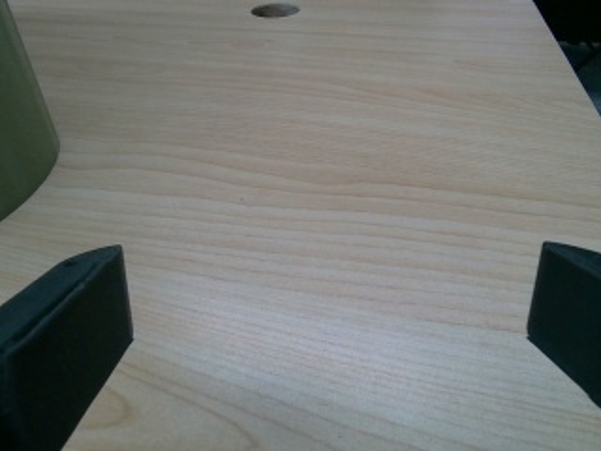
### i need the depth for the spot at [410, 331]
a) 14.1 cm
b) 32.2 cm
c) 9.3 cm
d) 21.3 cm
a

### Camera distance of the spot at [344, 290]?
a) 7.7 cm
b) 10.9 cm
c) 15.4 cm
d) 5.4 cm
c

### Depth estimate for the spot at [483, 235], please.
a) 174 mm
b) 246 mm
a

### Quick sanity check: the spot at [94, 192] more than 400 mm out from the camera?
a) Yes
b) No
b

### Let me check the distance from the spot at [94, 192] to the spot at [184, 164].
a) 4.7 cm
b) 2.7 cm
a

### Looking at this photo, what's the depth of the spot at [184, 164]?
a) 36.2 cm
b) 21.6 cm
b

